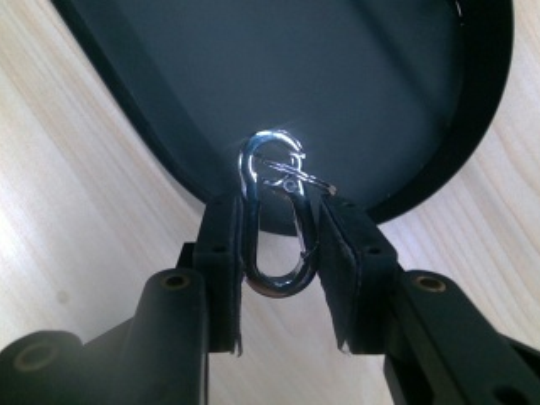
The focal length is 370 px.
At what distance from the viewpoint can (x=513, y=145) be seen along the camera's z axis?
0.609 ft

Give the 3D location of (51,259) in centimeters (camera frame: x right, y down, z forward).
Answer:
(-10.4, 2.7, 16.8)

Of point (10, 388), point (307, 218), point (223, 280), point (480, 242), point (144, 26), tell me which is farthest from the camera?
point (480, 242)

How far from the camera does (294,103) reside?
17.3 centimetres

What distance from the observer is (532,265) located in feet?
0.62

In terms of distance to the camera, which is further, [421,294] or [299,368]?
[299,368]

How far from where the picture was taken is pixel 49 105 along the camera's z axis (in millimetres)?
164

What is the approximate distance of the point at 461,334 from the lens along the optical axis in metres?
0.06

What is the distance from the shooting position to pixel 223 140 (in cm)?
17.2

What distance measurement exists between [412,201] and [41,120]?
0.17m

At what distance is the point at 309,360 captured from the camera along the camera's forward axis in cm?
18.1

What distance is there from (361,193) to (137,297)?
0.12 m

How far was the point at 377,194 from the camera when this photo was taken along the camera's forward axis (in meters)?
0.18

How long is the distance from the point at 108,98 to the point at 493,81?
6.55 inches

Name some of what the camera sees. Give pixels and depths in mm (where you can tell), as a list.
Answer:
- black oval tray (135, 102): 168 mm
- silver carabiner clip (253, 179)

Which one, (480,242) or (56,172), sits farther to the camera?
(480,242)

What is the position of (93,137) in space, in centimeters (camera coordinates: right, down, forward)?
(-8.3, -3.0, 16.6)

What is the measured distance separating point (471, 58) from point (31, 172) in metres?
0.21
